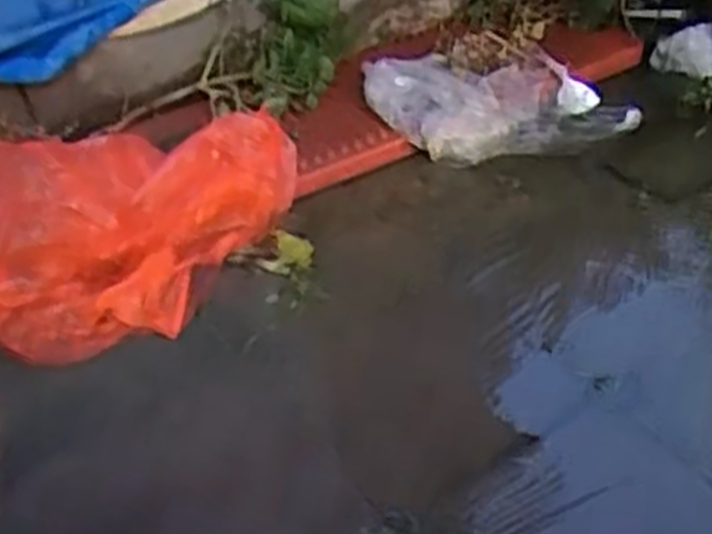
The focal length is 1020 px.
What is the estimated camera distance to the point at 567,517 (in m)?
0.709

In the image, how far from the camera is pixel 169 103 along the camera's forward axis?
45.09 inches

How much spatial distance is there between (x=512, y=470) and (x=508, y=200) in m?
0.347

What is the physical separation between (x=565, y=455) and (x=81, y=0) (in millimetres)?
705

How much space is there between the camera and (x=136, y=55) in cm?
115.7

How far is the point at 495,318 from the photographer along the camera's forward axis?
2.936ft

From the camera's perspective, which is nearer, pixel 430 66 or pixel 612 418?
pixel 612 418

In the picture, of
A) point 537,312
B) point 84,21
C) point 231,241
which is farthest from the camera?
point 84,21

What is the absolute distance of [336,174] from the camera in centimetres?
106.8

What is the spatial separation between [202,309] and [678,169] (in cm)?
49.4

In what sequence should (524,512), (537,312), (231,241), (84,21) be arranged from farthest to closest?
(84,21)
(231,241)
(537,312)
(524,512)

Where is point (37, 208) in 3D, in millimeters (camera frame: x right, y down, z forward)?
(-280, -53, 965)

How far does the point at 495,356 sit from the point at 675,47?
0.523 meters

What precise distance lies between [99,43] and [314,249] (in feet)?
1.199

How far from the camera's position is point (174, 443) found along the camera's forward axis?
84.1 cm

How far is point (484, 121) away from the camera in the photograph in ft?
3.635

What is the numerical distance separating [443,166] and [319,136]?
0.136 m

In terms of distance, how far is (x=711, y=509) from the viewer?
0.706 metres

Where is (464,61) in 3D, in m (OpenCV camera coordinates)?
(0.123, -0.233, 1.141)

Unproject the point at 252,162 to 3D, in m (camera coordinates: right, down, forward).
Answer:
(-0.097, -0.101, 1.005)

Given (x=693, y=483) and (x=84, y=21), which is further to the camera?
(x=84, y=21)

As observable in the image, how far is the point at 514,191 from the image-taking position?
103.8 centimetres

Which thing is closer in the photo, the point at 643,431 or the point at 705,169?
the point at 643,431
